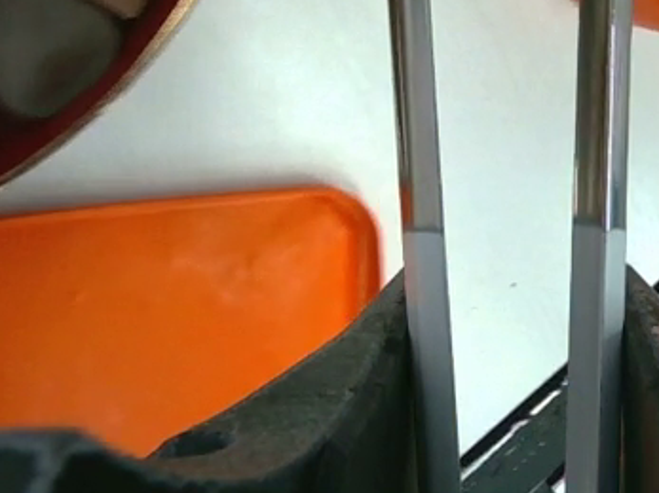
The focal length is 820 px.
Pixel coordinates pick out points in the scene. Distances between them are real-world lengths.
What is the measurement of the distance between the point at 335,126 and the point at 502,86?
71 mm

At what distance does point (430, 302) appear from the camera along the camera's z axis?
0.364 ft

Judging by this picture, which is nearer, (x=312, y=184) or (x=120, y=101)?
(x=120, y=101)

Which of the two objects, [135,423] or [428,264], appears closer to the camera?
[428,264]

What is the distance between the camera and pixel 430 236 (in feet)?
0.356

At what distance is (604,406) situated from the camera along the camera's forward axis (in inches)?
3.97

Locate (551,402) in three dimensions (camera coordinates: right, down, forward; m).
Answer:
(0.103, 0.074, 0.379)

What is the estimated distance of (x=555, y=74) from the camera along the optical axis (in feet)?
1.064

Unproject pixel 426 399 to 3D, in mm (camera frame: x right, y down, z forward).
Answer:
(13, 20, 110)

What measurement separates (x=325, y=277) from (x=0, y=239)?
0.335ft

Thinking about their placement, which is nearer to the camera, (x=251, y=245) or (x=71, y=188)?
(x=71, y=188)

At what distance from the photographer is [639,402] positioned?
0.088 m

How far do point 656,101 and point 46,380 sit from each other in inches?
10.34

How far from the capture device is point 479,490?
1.231 feet

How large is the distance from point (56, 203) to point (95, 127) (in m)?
0.025

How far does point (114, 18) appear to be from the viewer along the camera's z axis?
241 millimetres

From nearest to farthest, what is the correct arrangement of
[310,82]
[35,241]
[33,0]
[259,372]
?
1. [33,0]
2. [35,241]
3. [310,82]
4. [259,372]

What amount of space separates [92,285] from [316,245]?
0.072 metres

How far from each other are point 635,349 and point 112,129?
20.2 centimetres

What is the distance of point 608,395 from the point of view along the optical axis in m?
0.101

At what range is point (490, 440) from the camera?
14.54 inches

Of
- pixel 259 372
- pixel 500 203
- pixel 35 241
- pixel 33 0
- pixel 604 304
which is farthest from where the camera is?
pixel 500 203

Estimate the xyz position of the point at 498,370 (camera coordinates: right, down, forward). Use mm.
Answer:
(74, 55, 360)
